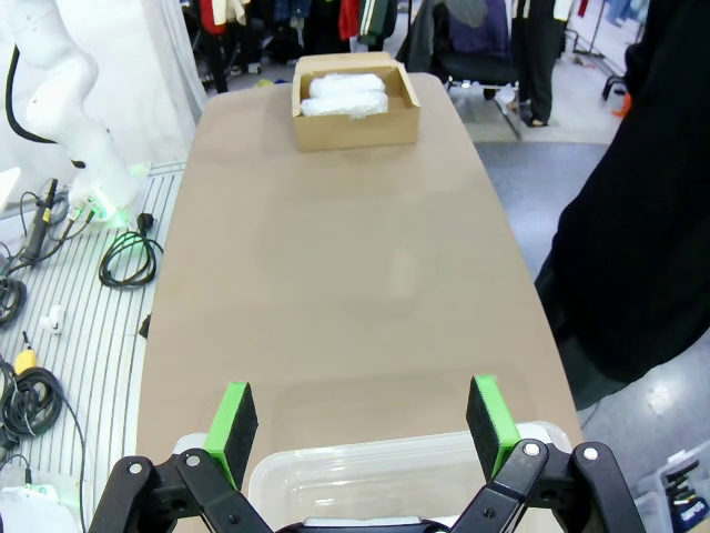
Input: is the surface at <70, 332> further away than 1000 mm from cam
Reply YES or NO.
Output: NO
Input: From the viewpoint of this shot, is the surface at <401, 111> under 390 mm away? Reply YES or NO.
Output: NO
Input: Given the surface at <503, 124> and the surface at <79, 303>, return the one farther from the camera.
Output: surface at <503, 124>
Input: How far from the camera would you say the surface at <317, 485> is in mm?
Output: 437
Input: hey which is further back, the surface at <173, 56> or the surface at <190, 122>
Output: surface at <190, 122>
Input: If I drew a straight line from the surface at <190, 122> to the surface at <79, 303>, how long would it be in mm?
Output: 1593
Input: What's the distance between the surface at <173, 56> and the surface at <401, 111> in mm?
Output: 1650
